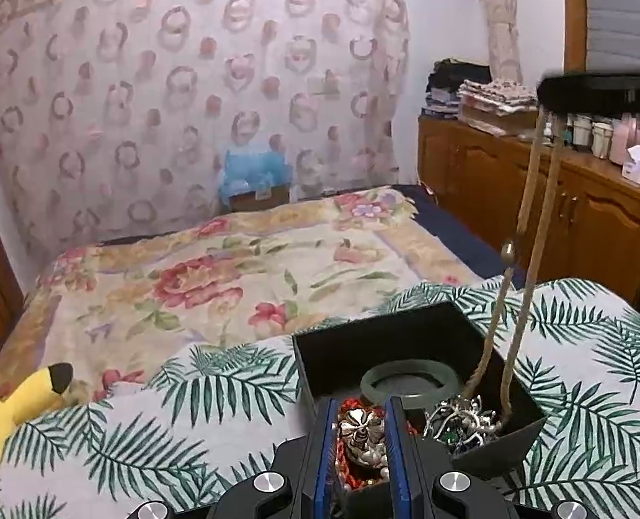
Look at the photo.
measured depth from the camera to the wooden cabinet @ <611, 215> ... 1038 millimetres
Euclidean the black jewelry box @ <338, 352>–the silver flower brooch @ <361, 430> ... 71 millimetres
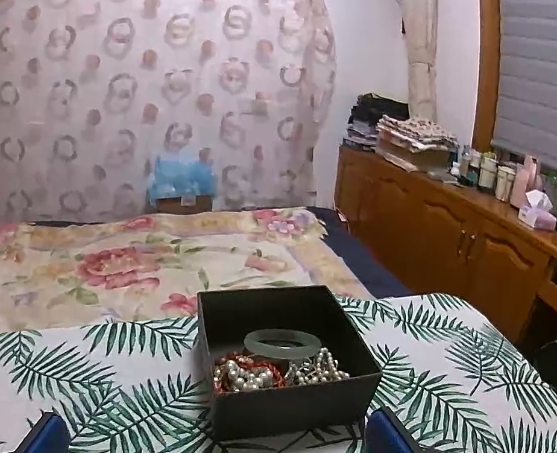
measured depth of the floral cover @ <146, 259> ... 1118 millimetres
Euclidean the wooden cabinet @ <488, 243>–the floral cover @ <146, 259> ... 1264 millimetres
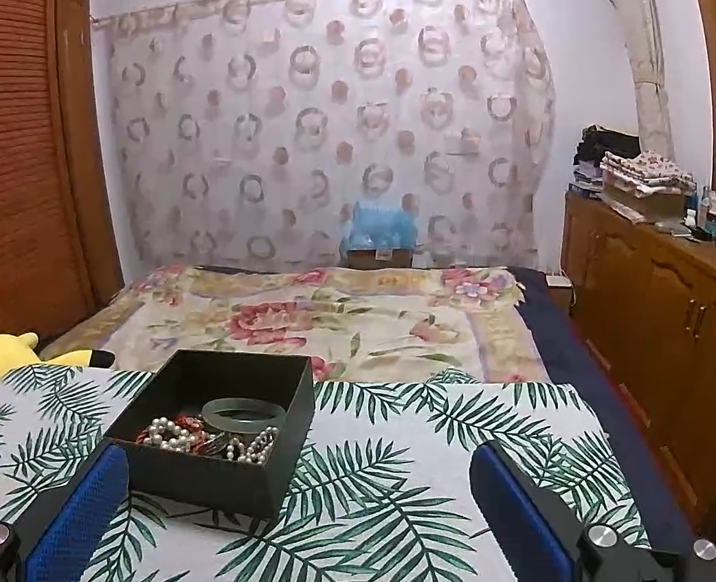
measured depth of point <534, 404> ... 363 millimetres
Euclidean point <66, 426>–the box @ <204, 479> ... 207 millimetres
